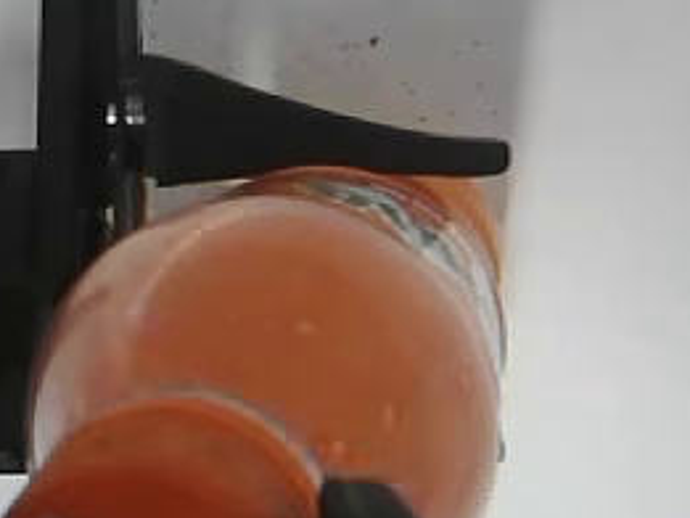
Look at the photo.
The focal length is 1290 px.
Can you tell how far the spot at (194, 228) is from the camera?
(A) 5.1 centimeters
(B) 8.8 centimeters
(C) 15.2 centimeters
(C)
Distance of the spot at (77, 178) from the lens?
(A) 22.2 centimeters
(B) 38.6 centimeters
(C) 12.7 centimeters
(A)
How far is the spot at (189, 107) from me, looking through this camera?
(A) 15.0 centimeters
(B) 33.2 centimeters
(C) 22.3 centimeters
(C)
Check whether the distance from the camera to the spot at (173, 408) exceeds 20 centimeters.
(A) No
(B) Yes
(A)
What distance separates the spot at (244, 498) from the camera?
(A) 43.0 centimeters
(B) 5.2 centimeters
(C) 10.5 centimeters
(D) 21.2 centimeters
(C)
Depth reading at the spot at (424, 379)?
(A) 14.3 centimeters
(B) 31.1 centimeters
(A)
